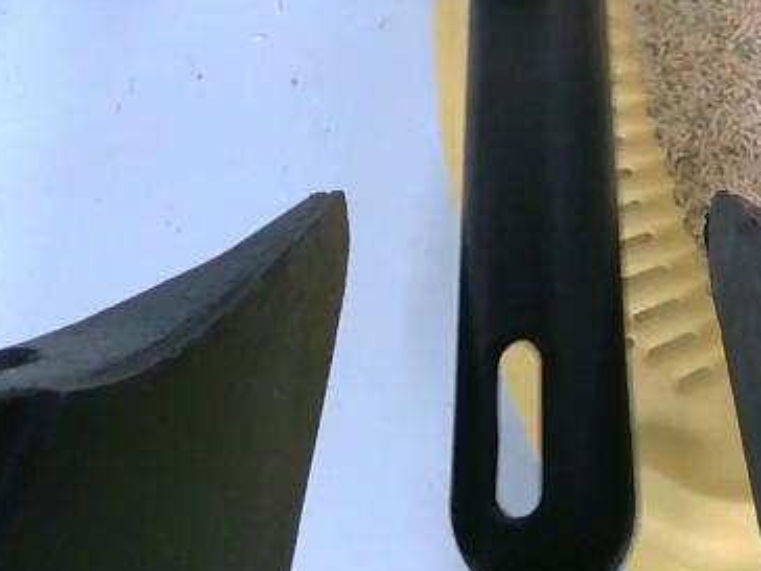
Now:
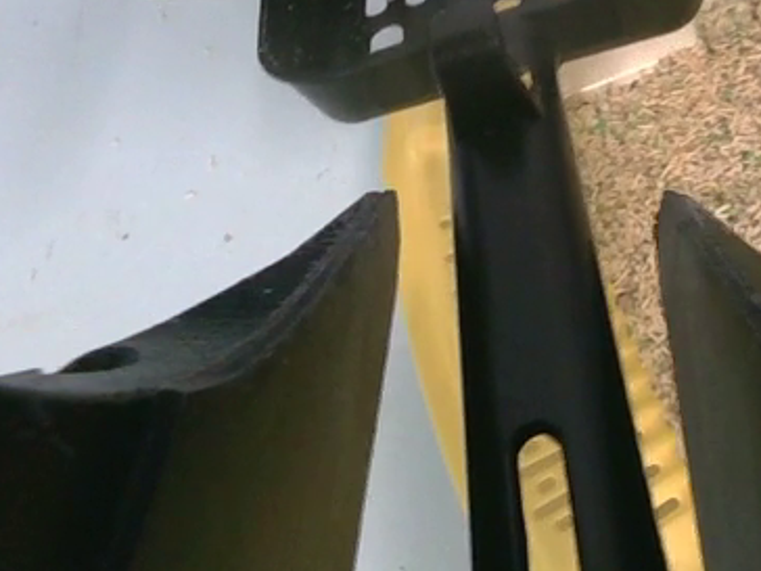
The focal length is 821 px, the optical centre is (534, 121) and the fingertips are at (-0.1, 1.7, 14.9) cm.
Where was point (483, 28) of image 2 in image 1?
out of view
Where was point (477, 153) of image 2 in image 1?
[498, 11]
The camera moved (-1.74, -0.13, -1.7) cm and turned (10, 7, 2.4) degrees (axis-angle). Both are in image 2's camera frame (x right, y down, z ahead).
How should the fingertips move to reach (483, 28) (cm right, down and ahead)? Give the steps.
In image 1: out of view, so can't triangulate
Estimated depth ≈ 17.6 cm
Right of the camera = (x - centre x) * depth / focal length = (483 - 534) * 17.6 / 821 = -1.1 cm
Down from the camera = (y - centre y) * depth / focal length = (28 - 121) * 17.6 / 821 = -2.0 cm
Offset = (right, down, depth) - fingertips = (-1.1, -2.0, 17.6) - (-0.1, 1.7, 14.9) = (-1.0, -3.7, 2.7) cm
If I closed now, would that point be between the fingertips? no
